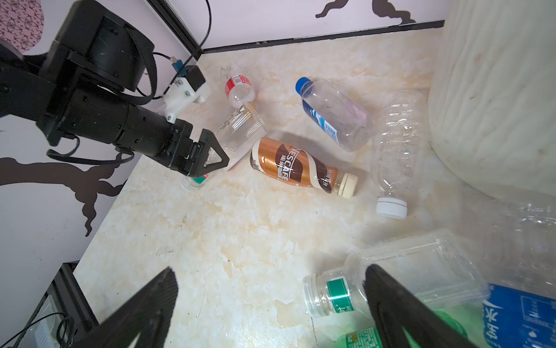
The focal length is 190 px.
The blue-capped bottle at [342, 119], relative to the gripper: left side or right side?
right
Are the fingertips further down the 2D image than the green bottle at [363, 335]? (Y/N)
N.
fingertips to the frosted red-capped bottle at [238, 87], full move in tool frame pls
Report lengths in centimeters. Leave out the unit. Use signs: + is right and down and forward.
[-7.3, -4.4, 37.9]
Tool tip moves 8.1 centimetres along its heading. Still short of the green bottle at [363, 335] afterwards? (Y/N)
N.
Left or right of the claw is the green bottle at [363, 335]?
right
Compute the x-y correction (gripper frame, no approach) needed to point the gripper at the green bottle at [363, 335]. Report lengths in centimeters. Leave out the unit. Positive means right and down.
[9.1, 13.7]
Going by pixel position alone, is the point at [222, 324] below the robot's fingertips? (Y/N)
Y.
